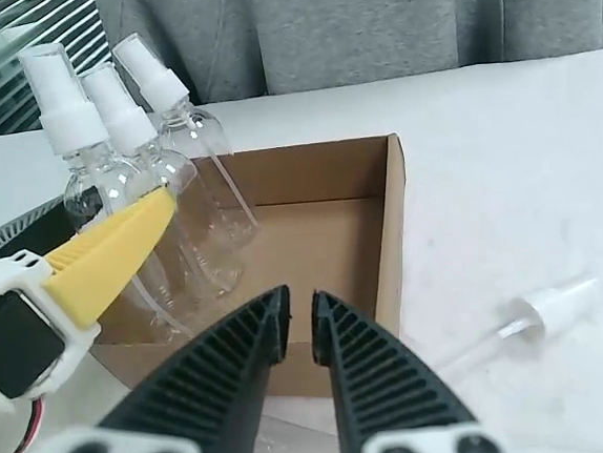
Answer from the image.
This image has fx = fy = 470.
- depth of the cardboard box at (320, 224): 348 millimetres
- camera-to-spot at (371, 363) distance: 102 millimetres
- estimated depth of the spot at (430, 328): 268 millimetres
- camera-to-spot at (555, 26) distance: 430 millimetres
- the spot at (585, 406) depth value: 218 millimetres
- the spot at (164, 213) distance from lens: 207 millimetres
